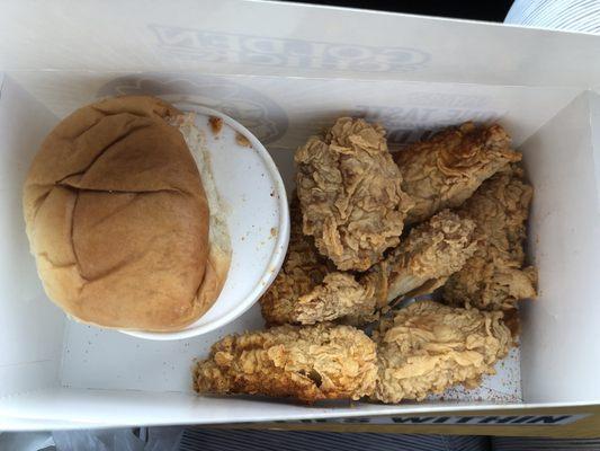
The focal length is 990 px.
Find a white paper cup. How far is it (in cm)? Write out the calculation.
Position in the image: (243, 220)
Endpoints: (234, 319), (245, 130)
Size in the image = √((245 − 234)² + (319 − 130)²) = 189 px
True size ≈ 7.8 cm
Distance = focal length × true size ÷ size in the image = 990 × 7.8 ÷ 189 = 40.9 cm
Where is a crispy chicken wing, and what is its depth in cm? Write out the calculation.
Position in the image: (290, 363)
Endpoints: (194, 370), (376, 361)
Size in the image = √((376 − 194)² + (370 − 361)²) = 182 px
True size ≈ 7.5 cm
Distance = focal length × true size ÷ size in the image = 990 × 7.5 ÷ 182 = 40.8 cm
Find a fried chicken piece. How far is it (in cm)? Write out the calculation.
Position in the image: (383, 277)
Endpoints: (270, 323), (471, 237)
Size in the image = √((471 − 270)² + (323 − 237)²) = 219 px
True size ≈ 9.4 cm
Distance = focal length × true size ÷ size in the image = 990 × 9.4 ÷ 219 = 42.5 cm
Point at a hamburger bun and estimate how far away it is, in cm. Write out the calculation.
Position in the image: (124, 218)
Endpoints: (88, 105), (162, 330)
Size in the image = √((162 − 88)² + (330 − 105)²) = 237 px
True size ≈ 8.7 cm
Distance = focal length × true size ÷ size in the image = 990 × 8.7 ÷ 237 = 36.3 cm
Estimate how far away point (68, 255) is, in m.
0.363
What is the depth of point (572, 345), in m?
0.416
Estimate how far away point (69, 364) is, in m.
0.457
